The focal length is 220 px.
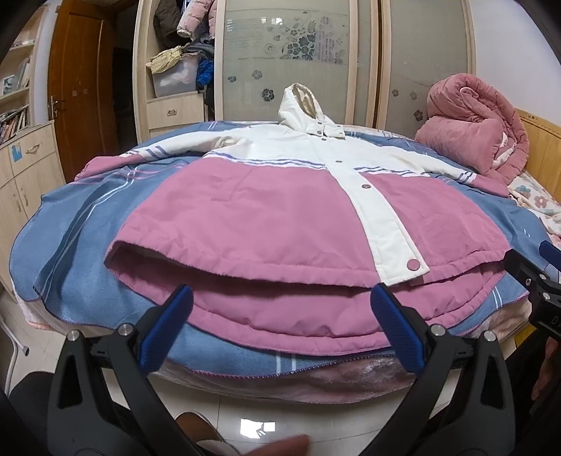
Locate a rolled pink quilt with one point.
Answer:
(473, 130)

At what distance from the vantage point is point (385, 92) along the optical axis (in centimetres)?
104.0

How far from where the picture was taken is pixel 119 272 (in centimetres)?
15.9

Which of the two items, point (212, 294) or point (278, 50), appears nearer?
point (212, 294)

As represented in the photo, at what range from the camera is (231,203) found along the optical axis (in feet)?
0.790

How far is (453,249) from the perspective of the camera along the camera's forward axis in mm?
209

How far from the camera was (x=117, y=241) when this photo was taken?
142 millimetres

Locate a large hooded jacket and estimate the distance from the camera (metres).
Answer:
[252, 218], 0.221 metres

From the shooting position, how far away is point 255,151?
447mm

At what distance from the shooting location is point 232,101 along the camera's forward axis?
3.600 feet

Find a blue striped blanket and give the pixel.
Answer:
(77, 239)

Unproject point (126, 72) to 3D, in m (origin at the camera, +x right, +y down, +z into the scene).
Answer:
(-1.886, -1.832, 1.604)

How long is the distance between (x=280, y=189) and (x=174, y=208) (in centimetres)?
13.0

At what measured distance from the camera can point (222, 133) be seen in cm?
45.2

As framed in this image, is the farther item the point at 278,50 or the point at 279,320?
the point at 278,50

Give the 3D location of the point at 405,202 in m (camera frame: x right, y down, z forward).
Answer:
(0.184, -0.030, 0.280)

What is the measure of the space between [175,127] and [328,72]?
3.335 feet

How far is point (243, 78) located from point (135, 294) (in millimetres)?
1242

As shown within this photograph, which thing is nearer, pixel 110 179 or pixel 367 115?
pixel 110 179

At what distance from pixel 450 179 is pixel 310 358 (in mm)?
524
